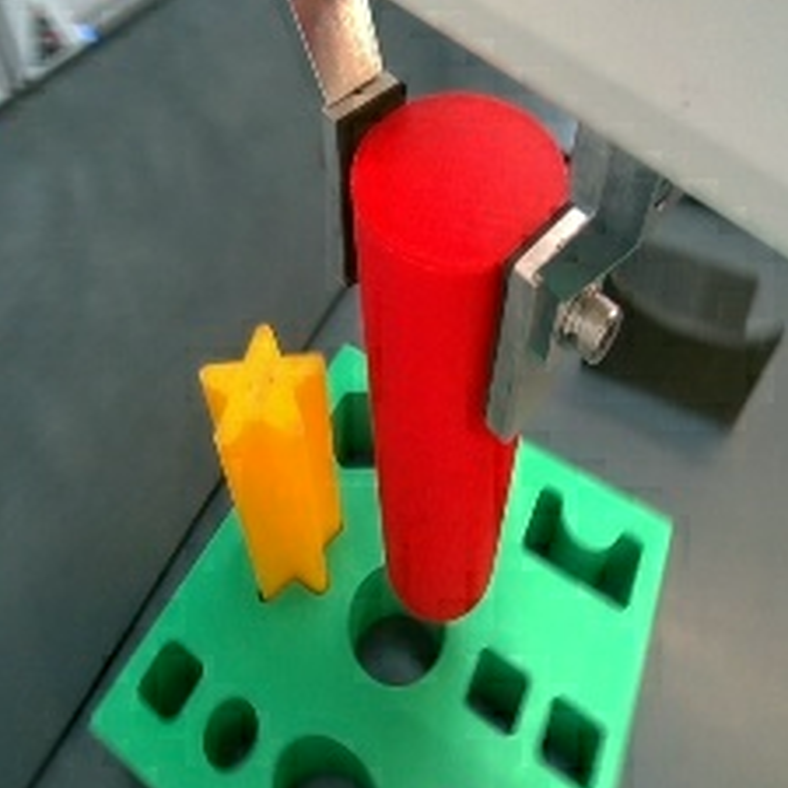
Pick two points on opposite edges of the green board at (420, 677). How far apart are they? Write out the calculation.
Physical size ≈ 23.0 cm
Opposite edges: (200, 560), (618, 782)
Size in pixels = sqrt((618 - 200)^2 + (782 - 560)^2) = 473 px
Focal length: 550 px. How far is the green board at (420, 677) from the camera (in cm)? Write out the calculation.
Depth = focal length * physical size / size in pixels = 550 * 23.0 / 473 = 26.7 cm
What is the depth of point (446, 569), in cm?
19.8
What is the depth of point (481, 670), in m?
0.298
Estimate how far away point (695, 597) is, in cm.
35.2
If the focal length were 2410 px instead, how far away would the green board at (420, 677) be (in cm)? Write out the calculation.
Depth = focal length * physical size / size in pixels = 2410 * 23.0 / 473 = 117.2 cm
